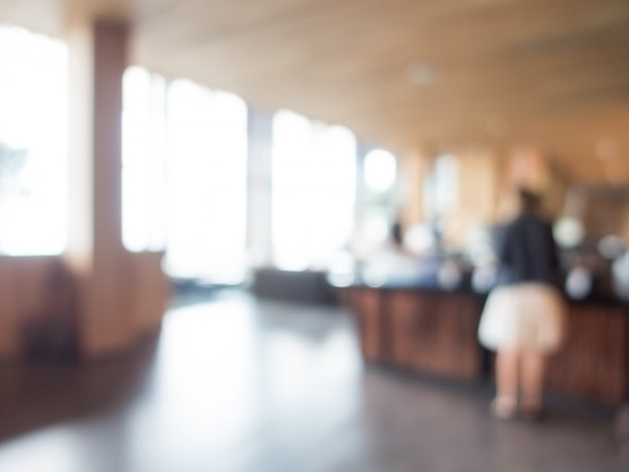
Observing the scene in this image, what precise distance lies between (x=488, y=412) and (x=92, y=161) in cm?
430

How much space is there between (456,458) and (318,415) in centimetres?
102

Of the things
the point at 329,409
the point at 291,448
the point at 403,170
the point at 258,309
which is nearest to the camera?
the point at 291,448

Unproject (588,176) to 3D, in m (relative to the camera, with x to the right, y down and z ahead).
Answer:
(8.68, -1.90, 15.96)

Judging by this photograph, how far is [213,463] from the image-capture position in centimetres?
280

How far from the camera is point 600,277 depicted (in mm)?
4384

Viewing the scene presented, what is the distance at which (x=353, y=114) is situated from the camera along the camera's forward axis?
9.46m

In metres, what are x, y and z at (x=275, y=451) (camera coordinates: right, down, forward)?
(-0.23, 1.28, 2.96)

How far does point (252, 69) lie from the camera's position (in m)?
6.66

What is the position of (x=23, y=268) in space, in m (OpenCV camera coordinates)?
(-2.93, 0.33, 4.95)

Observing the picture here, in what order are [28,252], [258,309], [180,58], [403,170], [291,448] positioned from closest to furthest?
[291,448]
[28,252]
[180,58]
[258,309]
[403,170]

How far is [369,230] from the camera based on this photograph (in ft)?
43.8

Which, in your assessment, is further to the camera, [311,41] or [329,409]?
[311,41]

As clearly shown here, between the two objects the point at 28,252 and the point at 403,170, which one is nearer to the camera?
the point at 28,252

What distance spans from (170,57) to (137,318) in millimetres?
3247

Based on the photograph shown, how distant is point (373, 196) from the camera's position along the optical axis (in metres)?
14.2

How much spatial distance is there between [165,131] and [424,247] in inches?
213

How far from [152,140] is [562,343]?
7518mm

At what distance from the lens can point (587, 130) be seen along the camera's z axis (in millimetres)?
12297

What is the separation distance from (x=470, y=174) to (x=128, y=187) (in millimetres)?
9356

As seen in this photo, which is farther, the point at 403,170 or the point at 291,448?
the point at 403,170

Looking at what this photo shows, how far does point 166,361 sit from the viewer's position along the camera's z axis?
500 cm

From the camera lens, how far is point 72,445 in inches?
118
